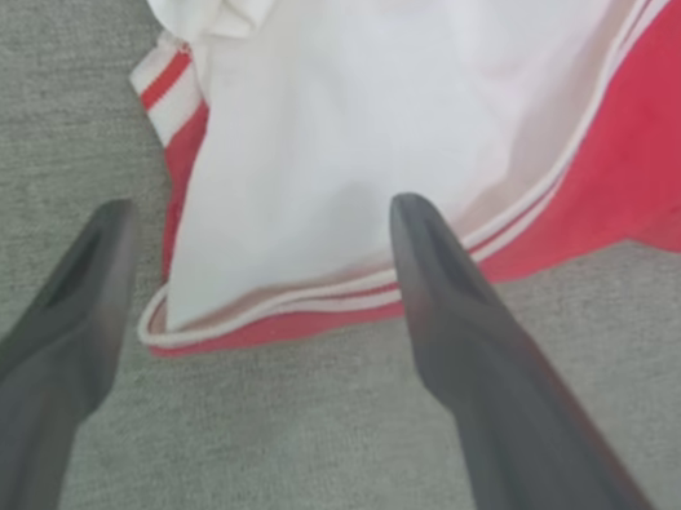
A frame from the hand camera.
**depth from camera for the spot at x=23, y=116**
13.2 cm.

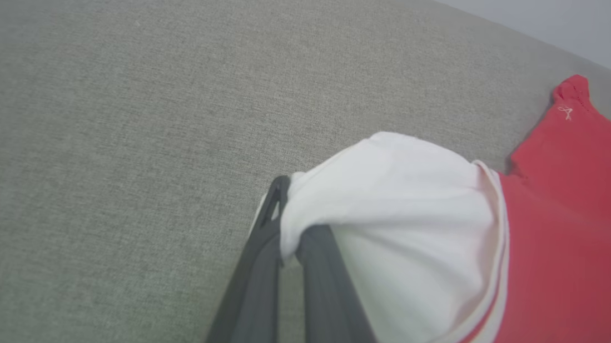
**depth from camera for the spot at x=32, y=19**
19.9 cm.

